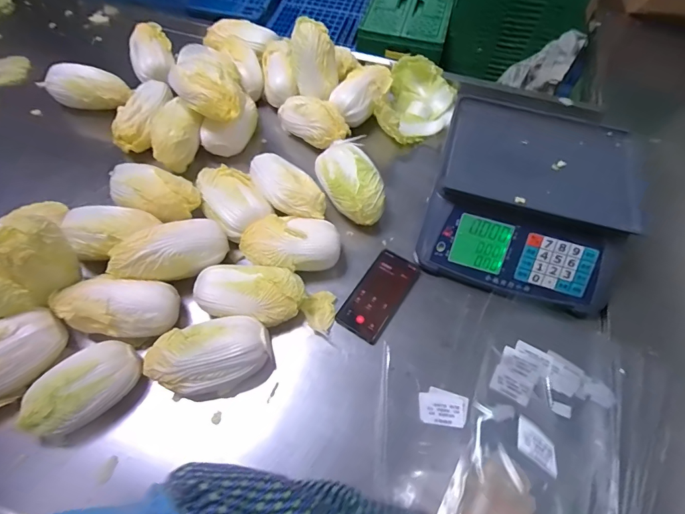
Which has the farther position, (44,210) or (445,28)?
(445,28)

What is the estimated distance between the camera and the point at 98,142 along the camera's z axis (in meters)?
0.98

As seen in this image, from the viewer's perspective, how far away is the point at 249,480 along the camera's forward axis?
0.35 metres

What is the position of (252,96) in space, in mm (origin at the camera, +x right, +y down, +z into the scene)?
(-213, -380, 928)

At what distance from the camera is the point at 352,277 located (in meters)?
0.73

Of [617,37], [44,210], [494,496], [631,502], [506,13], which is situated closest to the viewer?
[494,496]

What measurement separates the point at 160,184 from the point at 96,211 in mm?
115

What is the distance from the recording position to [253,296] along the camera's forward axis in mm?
612

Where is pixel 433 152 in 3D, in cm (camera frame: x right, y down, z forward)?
(20.2, -23.2, 88.9)

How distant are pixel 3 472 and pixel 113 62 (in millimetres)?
992

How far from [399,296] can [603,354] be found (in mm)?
344

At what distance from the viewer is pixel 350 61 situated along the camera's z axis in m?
0.93

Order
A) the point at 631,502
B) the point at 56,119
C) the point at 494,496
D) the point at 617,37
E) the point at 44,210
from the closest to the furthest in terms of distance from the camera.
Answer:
1. the point at 494,496
2. the point at 631,502
3. the point at 44,210
4. the point at 56,119
5. the point at 617,37

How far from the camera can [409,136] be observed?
2.965 ft

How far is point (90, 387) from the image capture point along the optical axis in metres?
0.54

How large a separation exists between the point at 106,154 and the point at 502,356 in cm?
103.6

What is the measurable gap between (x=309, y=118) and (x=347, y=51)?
0.706 feet

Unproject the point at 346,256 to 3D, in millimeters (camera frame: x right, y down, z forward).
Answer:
(7, -1, 749)

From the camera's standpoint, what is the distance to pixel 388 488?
544 millimetres

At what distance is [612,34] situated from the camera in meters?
1.25

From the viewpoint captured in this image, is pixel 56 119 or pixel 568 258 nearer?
pixel 568 258

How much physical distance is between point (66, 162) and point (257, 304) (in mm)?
766
